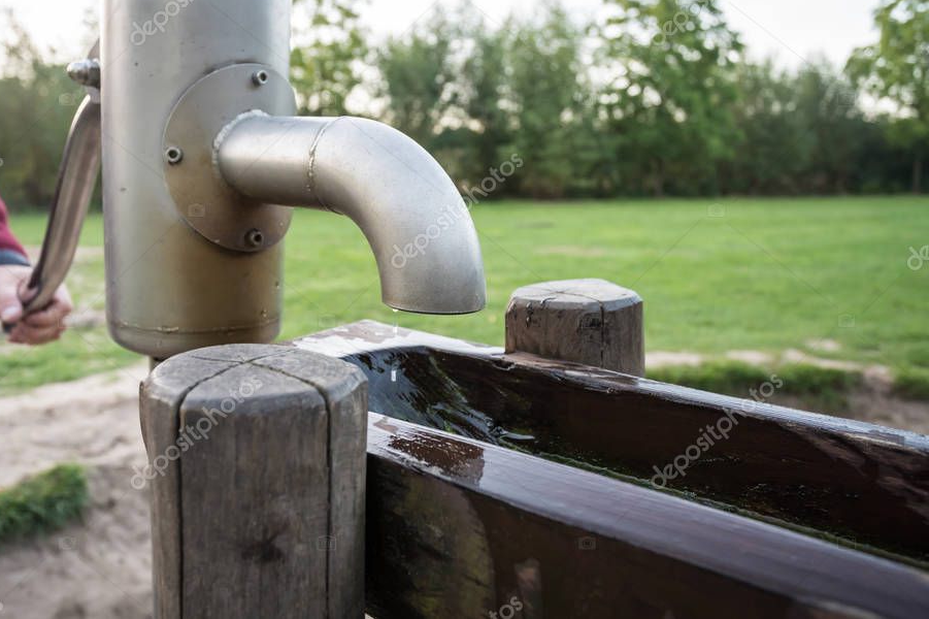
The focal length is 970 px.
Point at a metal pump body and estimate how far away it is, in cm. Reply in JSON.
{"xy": [230, 162], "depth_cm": 90.4}
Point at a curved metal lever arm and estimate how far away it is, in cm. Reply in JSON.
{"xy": [66, 208], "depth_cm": 104.8}
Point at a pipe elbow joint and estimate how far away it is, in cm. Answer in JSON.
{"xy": [366, 196], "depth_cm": 78.4}
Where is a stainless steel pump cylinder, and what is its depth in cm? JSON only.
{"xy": [138, 95], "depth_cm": 92.8}
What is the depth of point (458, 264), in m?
0.753
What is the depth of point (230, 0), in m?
0.918
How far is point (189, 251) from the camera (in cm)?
93.8
